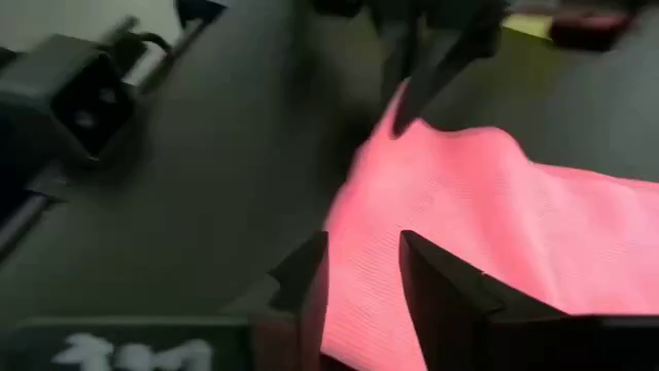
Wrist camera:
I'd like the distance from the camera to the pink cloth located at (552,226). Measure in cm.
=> 19.3
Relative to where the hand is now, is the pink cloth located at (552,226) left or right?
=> right
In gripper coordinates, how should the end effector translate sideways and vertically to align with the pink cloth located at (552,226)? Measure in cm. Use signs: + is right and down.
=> [11.8, 3.3]
